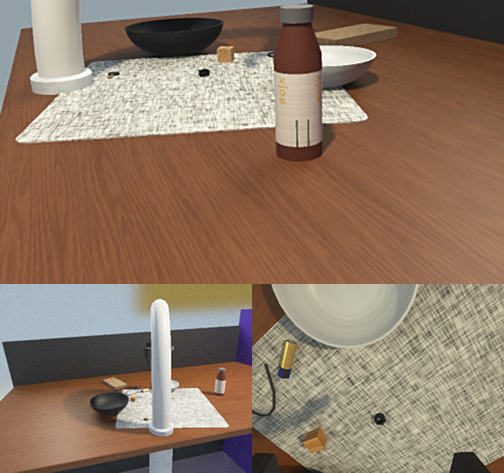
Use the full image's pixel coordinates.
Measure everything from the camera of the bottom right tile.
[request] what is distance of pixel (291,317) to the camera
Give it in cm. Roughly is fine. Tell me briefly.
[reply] The distance from the camera to pixel (291,317) is 18 centimeters.
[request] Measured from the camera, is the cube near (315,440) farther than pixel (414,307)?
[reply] Yes.
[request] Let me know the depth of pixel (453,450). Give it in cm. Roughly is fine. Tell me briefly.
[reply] The distance from the camera to pixel (453,450) is 31 centimeters.
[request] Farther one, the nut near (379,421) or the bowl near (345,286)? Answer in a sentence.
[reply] Out of the nut near (379,421) and the bowl near (345,286), the one further from the camera is the nut.
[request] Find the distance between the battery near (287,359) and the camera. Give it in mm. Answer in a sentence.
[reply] Looking through the camera, the battery near (287,359) is about 217 millimeters away.
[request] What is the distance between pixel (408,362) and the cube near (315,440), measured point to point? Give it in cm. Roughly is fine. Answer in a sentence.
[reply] The Euclidean distance from pixel (408,362) to the cube near (315,440) measures 18 centimeters.
